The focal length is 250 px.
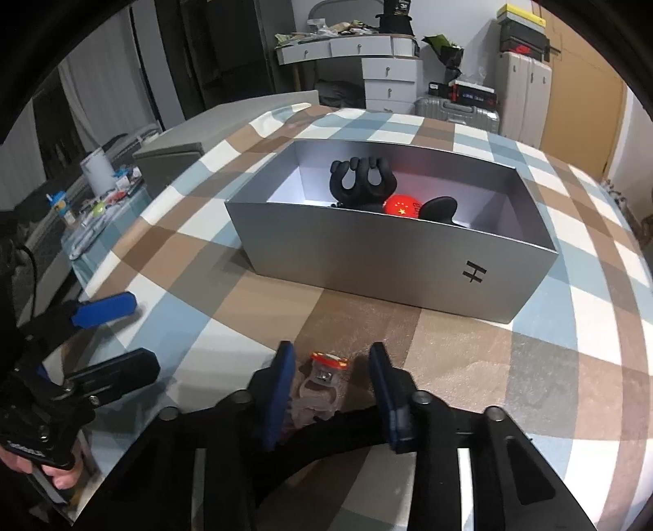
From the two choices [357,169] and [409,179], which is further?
[409,179]

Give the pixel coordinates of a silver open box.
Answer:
[367,261]

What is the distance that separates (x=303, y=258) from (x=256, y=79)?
205.7 cm

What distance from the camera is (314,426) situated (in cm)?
10.2

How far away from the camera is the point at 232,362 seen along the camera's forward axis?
138 millimetres

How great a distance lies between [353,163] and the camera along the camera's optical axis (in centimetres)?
15.8

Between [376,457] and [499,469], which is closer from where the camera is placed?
[499,469]

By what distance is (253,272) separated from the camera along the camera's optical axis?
0.597 feet

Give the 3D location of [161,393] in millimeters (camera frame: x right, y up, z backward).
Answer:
(-112, -72, -125)

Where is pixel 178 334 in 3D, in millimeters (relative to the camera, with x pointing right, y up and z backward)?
(-111, -36, -153)

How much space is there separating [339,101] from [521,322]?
6.369 ft

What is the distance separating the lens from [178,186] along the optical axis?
0.29 meters

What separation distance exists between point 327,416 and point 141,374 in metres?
0.09

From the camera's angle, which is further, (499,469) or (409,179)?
(409,179)

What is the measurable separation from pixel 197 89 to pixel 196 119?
6.549 feet

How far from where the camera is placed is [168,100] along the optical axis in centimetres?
174.6

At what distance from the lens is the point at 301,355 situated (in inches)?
5.43

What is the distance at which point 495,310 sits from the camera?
12.6 cm
